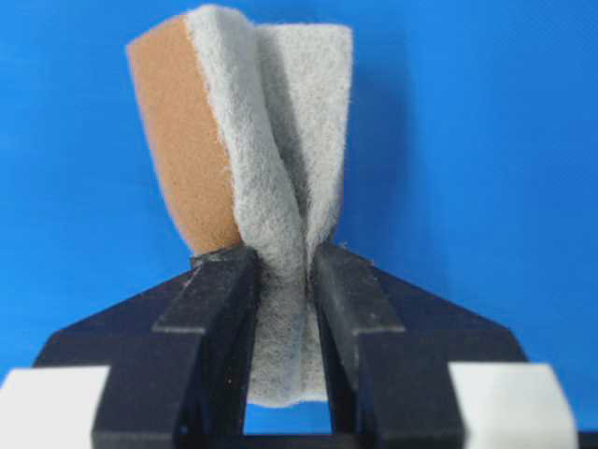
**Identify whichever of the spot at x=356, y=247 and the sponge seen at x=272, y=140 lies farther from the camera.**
spot at x=356, y=247

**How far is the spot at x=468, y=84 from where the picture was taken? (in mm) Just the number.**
182

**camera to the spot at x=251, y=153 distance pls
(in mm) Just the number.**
147

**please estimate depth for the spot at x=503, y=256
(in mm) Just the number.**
183

